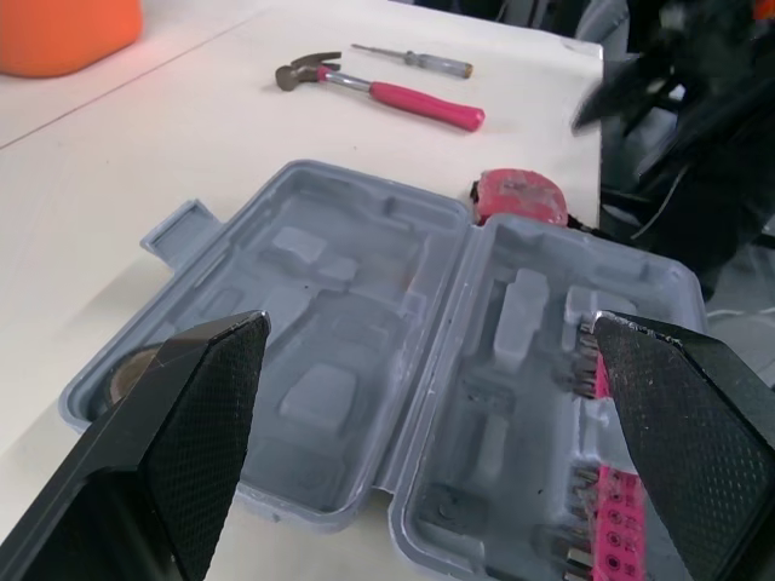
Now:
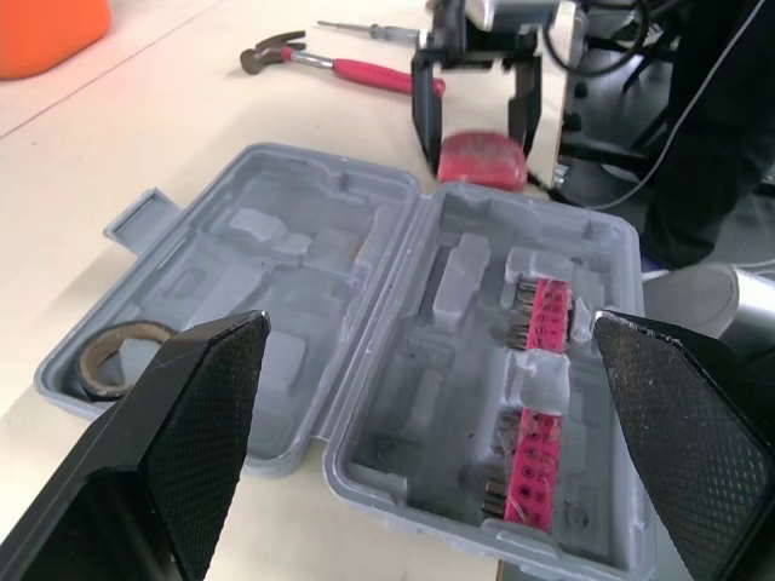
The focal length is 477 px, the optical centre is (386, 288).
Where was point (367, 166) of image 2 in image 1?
[416, 192]
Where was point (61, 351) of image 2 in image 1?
[90, 373]
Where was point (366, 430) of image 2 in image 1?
[430, 481]
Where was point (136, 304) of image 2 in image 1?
[171, 323]
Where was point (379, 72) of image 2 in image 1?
[417, 97]
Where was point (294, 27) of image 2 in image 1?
[331, 47]
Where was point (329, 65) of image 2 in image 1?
[366, 88]
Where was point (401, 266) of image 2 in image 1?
[458, 300]
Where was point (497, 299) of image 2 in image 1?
[557, 341]
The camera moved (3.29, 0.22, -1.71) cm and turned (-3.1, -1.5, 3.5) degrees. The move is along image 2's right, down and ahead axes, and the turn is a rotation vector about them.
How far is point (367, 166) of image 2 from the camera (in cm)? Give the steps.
Match in image 1: (416, 192)
Lens distortion: small
Without the rotation = (416, 192) rotated by (3.1, 1.5, -3.5) degrees = (422, 163)
Shift in x = 422 - 367 = 55 px
Pixels from centre = 422 - 386 = 36 px
Depth = (focal length * move right - pixels from centre * move ahead) / shift = (477 * 3.29 - 36 * (-1.71)) / 55 = (1569.33 - (-61.56)) / 55 = 1630.89 / 55 = 29.7 cm
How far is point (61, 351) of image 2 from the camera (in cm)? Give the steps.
Match in image 1: (90, 373)
Lens distortion: small
Without the rotation = (90, 373) rotated by (3.1, 1.5, -3.5) degrees = (114, 363)
Shift in x = 114 - 61 = 53 px
Pixels from centre = 114 - 386 = -272 px
Depth = (focal length * move right - pixels from centre * move ahead) / shift = (477 * 3.29 - (-272) * (-1.71)) / 53 = (1569.33 - 465.12) / 53 = 1104.21 / 53 = 20.8 cm
